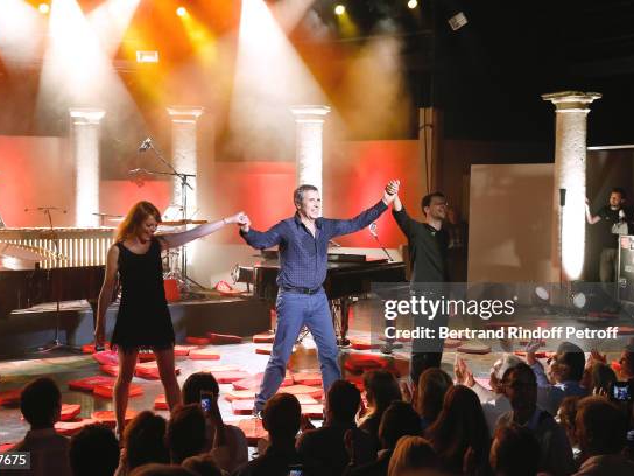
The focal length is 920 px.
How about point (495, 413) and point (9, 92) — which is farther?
point (9, 92)

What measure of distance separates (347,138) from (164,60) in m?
3.41

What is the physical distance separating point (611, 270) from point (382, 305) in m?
3.51

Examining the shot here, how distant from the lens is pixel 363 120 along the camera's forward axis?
16.0 metres

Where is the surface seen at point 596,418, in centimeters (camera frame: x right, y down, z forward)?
(114, 74, 378)

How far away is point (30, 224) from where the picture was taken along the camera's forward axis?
611 inches

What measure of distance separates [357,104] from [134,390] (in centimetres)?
907

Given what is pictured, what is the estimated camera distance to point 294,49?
1582cm

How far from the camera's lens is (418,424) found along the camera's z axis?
4.00 metres

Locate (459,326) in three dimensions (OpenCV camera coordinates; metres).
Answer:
(1.85, 1.14, 11.93)

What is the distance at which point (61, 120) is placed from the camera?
15514mm

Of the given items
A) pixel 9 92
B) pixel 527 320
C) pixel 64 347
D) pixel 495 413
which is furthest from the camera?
pixel 9 92

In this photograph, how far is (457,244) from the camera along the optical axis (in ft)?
40.6

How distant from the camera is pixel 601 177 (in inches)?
578

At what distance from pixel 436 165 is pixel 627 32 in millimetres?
3497

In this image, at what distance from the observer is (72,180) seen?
15033 millimetres

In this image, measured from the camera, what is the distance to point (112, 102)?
52.4 ft

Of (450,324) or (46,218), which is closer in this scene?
(450,324)

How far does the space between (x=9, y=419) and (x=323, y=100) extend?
1007 centimetres

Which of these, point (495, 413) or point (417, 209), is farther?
point (417, 209)

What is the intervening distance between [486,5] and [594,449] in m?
12.4

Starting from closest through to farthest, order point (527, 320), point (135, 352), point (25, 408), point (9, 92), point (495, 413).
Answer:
point (25, 408) → point (495, 413) → point (135, 352) → point (527, 320) → point (9, 92)

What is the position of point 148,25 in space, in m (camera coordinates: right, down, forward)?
(-2.87, -3.63, 15.66)
